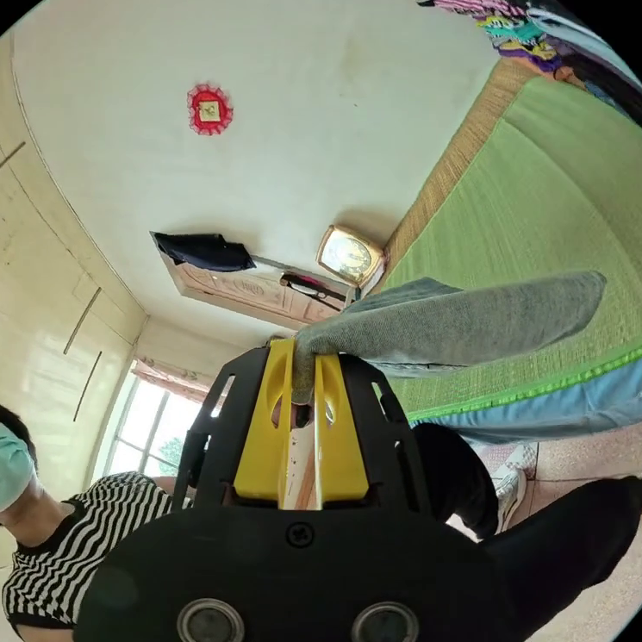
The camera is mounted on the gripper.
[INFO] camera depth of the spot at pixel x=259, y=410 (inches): 3
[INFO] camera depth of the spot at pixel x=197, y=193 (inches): 42
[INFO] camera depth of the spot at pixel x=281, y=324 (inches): 81
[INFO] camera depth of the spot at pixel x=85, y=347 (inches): 67
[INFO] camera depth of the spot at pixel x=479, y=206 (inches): 18
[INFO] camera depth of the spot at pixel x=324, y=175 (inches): 35
